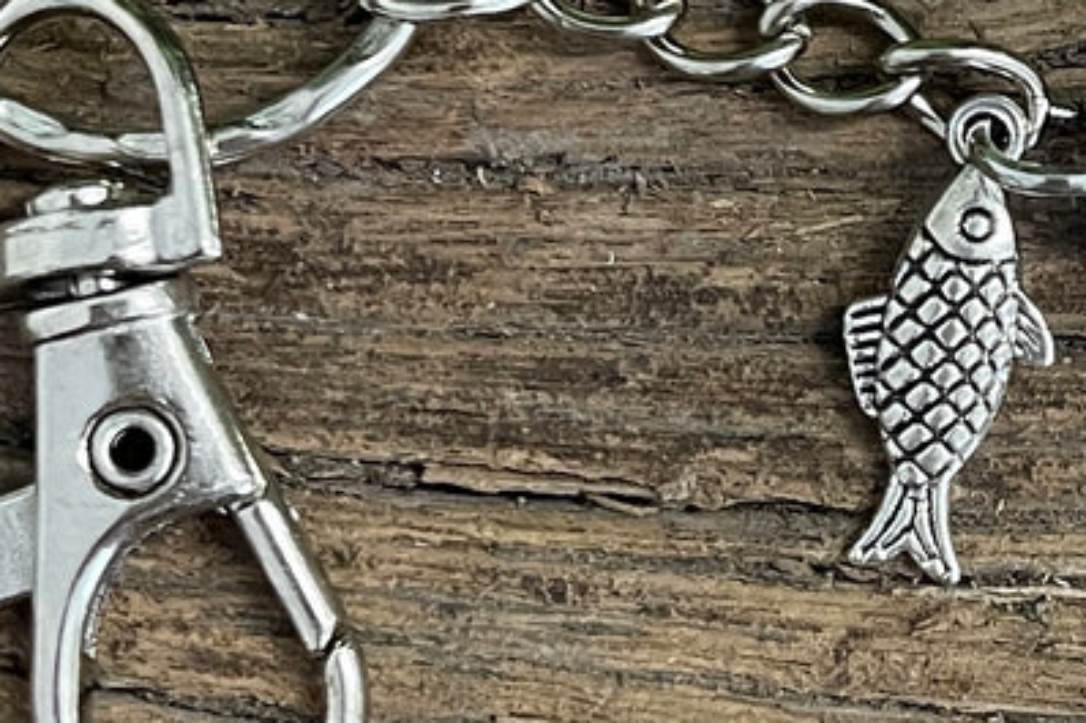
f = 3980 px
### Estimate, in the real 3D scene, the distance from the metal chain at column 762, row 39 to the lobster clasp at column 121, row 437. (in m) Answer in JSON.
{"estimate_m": 0.033}

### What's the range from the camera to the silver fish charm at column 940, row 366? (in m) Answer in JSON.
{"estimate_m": 0.173}

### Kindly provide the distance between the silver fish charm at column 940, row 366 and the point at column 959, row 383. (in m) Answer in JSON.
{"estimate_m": 0.001}

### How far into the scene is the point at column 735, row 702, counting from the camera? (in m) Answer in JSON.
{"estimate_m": 0.176}

